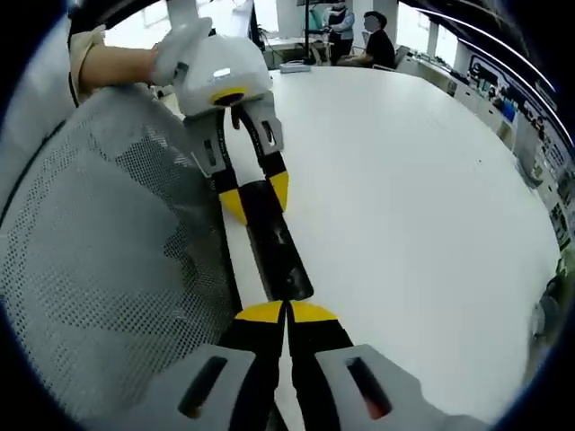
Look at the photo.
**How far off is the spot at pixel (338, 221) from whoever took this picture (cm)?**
21.7

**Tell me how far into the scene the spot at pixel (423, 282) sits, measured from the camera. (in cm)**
16.4

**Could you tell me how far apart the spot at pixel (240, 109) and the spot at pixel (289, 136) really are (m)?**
0.164

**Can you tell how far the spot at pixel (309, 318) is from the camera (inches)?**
3.2

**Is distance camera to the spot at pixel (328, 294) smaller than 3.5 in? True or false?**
False

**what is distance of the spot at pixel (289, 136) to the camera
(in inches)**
12.5

